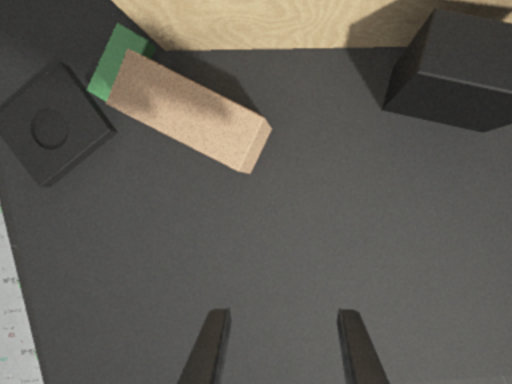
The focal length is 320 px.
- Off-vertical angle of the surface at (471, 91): 1 deg
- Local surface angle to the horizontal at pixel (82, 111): 0 deg
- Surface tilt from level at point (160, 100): 0 deg
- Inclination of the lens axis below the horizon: 80 deg
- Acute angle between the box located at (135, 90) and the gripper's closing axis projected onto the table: 26 deg
